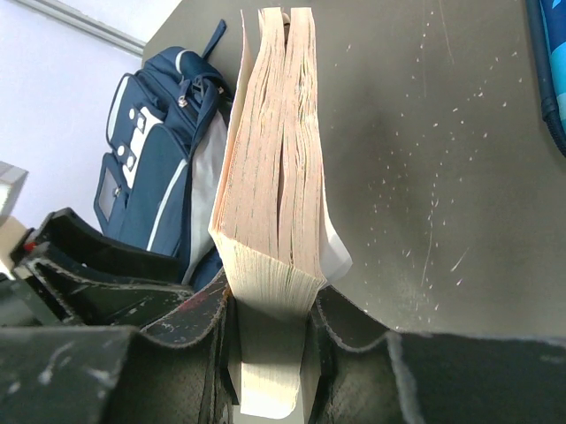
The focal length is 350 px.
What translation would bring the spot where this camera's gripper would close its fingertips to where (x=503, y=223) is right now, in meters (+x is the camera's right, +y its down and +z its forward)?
(0.137, -0.015, 0.058)

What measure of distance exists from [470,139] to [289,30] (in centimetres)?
15.7

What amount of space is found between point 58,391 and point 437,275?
239 mm

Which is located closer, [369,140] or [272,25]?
[272,25]

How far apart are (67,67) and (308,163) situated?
2.900 feet

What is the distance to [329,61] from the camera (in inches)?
13.54

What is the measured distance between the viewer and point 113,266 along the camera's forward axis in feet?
0.995

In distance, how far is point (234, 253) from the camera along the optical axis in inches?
3.81

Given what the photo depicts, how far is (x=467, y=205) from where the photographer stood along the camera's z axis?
225 mm

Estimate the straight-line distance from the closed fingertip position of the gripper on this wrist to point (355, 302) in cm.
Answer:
15.3

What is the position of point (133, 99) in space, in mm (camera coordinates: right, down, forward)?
(-222, -172, 511)

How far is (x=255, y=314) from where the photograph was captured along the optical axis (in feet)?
0.279

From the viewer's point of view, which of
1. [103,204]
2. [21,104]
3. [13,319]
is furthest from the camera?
[21,104]

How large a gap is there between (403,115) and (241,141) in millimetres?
203

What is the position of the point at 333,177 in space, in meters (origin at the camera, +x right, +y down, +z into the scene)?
(0.047, -0.034, 0.317)

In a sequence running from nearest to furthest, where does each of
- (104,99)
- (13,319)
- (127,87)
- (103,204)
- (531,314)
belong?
(531,314), (13,319), (127,87), (103,204), (104,99)

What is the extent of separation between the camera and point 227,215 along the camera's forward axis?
0.098 meters

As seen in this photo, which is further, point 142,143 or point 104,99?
point 104,99

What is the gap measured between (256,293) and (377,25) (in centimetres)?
29.4

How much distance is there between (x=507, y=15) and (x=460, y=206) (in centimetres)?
12.8

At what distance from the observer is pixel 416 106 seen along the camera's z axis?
0.866ft

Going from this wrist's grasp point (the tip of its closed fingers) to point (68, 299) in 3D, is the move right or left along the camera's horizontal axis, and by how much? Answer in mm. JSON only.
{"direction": "left", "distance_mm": 146}

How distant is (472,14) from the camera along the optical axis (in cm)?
24.1

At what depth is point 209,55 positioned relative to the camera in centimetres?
55.6

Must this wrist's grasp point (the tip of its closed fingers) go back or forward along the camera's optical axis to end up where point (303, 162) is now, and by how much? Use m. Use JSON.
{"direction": "back", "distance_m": 0.040}

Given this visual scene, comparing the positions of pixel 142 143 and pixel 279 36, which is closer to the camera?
pixel 279 36

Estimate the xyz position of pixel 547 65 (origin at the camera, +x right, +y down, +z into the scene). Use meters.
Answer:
(0.131, -0.074, 0.170)
